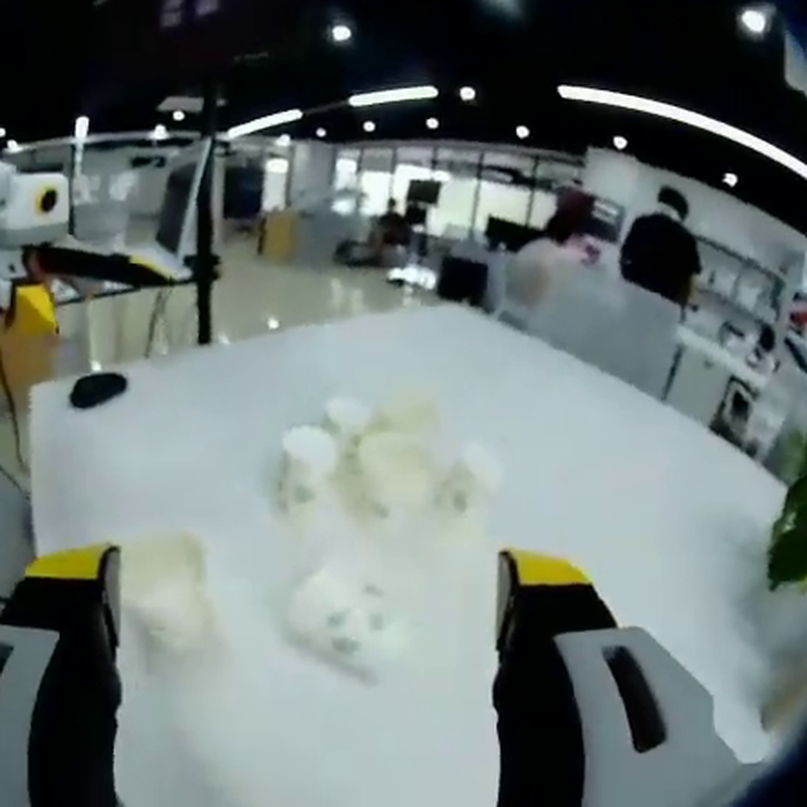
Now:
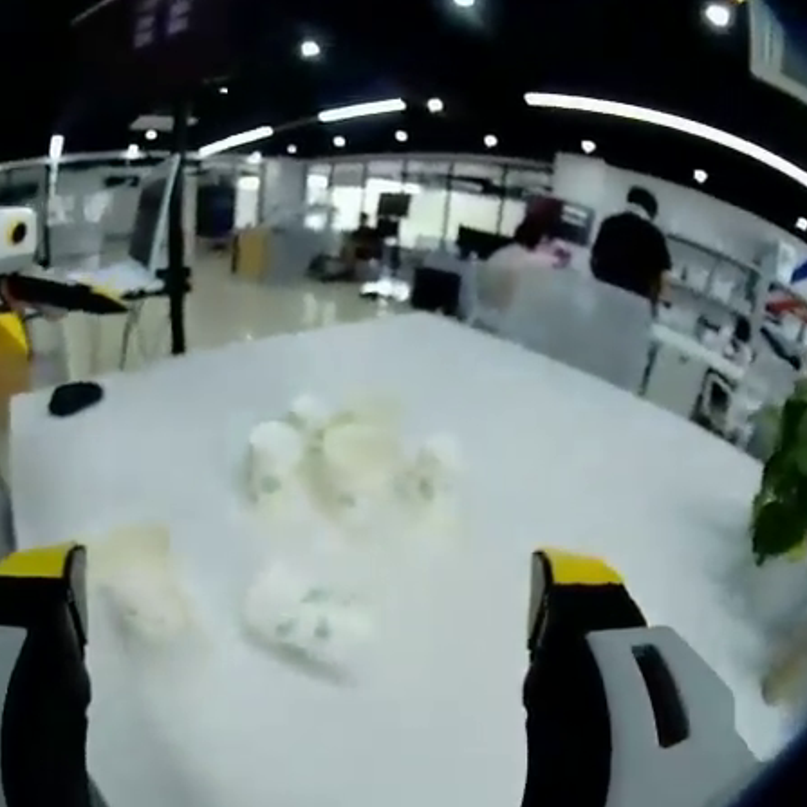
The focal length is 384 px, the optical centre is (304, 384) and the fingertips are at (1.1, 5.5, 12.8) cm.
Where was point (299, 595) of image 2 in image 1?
[330, 608]
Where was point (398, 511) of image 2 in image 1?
[430, 522]
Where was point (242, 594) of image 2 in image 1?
[273, 605]
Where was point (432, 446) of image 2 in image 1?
[467, 459]
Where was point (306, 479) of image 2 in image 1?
[339, 488]
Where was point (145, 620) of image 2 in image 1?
[171, 634]
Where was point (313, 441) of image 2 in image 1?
[348, 448]
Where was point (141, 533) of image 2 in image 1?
[168, 542]
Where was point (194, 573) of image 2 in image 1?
[222, 581]
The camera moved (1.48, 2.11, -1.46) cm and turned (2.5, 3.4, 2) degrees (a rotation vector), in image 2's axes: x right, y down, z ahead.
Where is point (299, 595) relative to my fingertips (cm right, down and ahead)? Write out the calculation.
In image 1: (330, 608)
Lens distortion: too large to triangulate
Estimated depth ≈ 28.7 cm
Right of the camera ≈ -0.4 cm
Down from the camera ≈ 17.6 cm
From the fingertips = (right, down, depth) − fingertips = (-0.4, 17.6, 28.7) − (1.1, 5.5, 12.8) = (-1.5, 12.1, 15.9) cm
Between the fingers? no
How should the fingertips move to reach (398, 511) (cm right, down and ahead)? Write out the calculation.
In image 1: (430, 522)
Lens distortion: too large to triangulate
Estimated depth ≈ 37.2 cm
Right of the camera ≈ 9.6 cm
Down from the camera ≈ 13.1 cm
From the fingertips = (right, down, depth) − fingertips = (9.6, 13.1, 37.2) − (1.1, 5.5, 12.8) = (8.5, 7.6, 24.4) cm
Between the fingers? no
